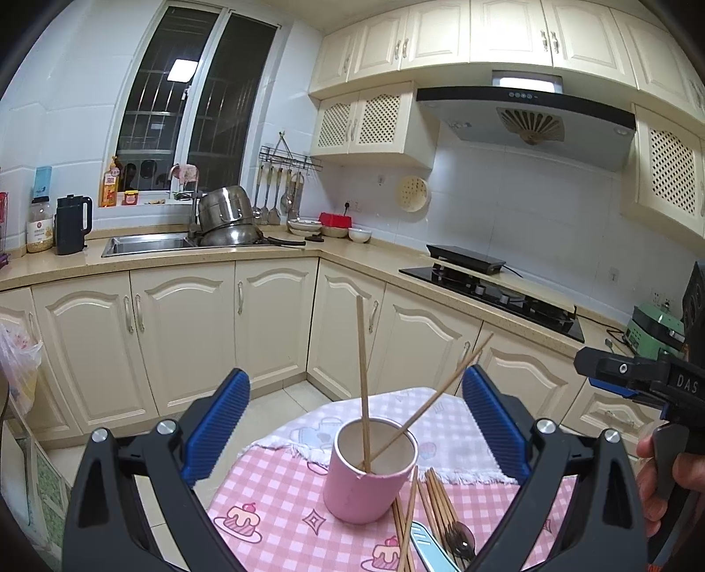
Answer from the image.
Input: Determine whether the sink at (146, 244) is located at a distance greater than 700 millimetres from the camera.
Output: Yes
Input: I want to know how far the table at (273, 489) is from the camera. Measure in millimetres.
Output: Depth: 247 millimetres.
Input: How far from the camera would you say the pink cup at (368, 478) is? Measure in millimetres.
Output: Roughly 189 millimetres from the viewpoint.
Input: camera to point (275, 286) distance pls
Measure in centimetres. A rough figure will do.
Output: It's roughly 117 centimetres from the lens.
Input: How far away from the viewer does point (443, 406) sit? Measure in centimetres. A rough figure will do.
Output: Around 44 centimetres.
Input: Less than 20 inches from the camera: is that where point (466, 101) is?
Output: No
